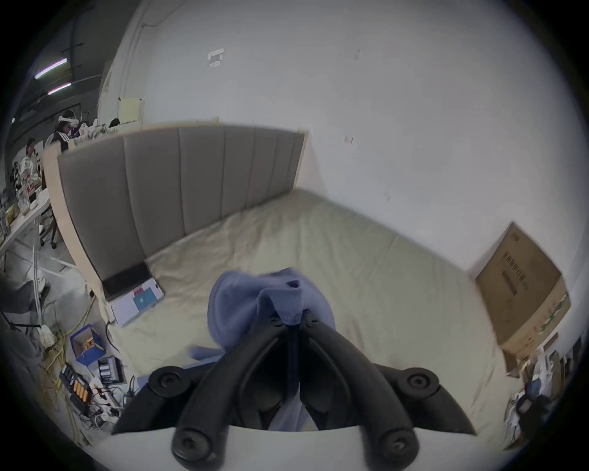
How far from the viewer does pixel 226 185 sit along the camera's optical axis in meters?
0.574

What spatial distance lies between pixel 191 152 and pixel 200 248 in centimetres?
28.2

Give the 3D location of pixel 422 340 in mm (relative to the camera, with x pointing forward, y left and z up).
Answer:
(361, -373, -306)

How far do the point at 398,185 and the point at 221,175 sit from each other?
0.907 meters

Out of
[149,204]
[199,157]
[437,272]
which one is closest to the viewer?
[149,204]

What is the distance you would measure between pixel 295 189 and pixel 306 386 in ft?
3.644

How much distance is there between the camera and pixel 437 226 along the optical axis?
82.6 cm

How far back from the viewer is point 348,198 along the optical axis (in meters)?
1.030

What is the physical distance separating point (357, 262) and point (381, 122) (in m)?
0.776

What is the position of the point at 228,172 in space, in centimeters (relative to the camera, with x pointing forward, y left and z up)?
(55.4, 23.1, 22.3)

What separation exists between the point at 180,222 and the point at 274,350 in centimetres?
52.5

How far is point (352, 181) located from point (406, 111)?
1.764 ft

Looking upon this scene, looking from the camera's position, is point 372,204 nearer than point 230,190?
No

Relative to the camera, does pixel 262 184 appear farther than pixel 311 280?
Yes

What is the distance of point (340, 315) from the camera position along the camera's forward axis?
0.403 metres

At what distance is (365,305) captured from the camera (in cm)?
44.6

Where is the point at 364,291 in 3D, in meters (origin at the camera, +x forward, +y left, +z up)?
(0.493, -0.215, -0.169)

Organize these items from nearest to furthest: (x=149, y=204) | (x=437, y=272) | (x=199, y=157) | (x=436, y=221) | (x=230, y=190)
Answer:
(x=149, y=204) < (x=199, y=157) < (x=230, y=190) < (x=437, y=272) < (x=436, y=221)

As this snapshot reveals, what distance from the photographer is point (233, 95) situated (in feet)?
3.346

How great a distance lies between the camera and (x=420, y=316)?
43.9 cm

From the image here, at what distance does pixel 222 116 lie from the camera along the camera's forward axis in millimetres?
1146

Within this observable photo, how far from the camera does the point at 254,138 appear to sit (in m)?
0.585

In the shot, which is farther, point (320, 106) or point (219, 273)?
point (320, 106)
